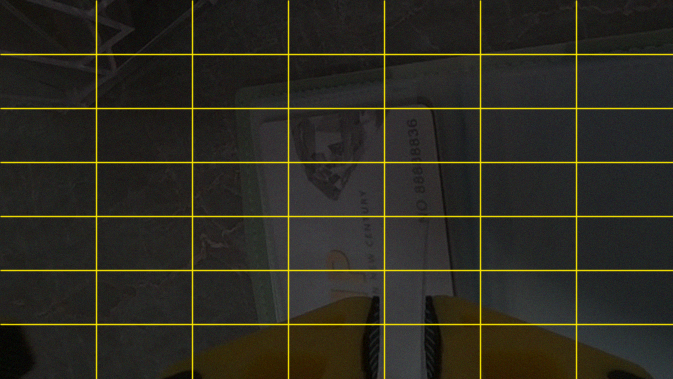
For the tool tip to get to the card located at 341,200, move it 1.6 centimeters left, 0.1 centimeters up and 3.8 centimeters forward.
